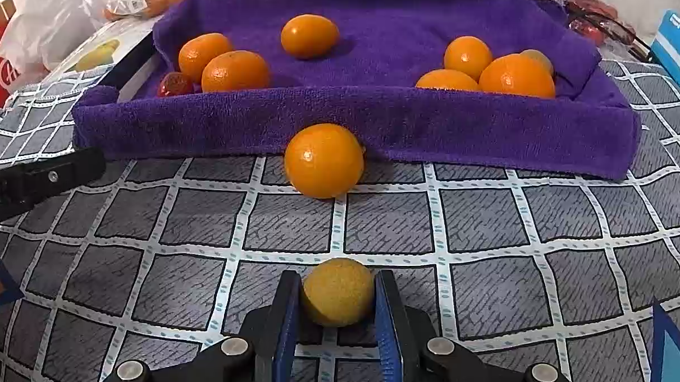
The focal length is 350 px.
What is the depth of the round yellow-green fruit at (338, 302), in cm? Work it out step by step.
Physical size ≈ 2.3 cm
Opposite edges: (337, 258), (339, 327)
Size in the image = √((339 − 337)² + (327 − 258)²) = 69 px
Distance from the camera = focal length × physical size / size in the image = 350 × 2.3 / 69 = 11.7 cm
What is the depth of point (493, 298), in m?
0.11
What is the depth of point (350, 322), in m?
0.11
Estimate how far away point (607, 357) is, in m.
0.09
